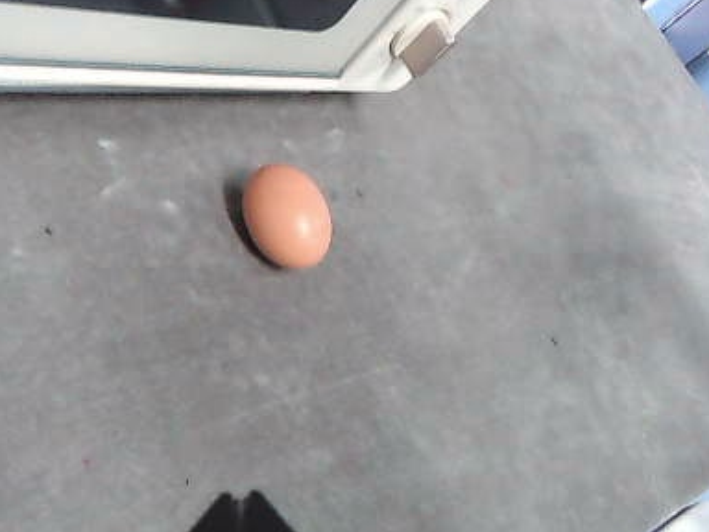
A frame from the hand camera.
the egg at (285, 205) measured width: 4.5 cm
